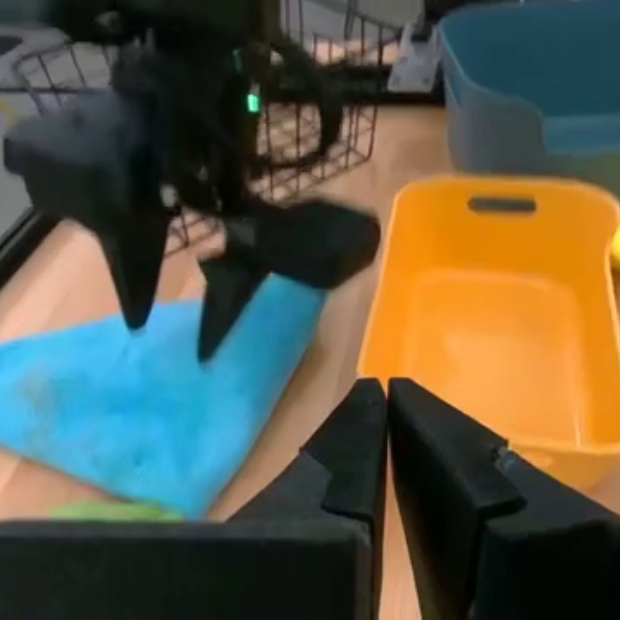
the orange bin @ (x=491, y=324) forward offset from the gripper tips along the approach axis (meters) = 0.280
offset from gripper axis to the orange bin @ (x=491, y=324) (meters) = 0.106 right / 0.088 down
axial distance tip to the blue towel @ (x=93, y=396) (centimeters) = 22.9
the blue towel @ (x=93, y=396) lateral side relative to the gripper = left
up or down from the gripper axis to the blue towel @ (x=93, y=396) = down
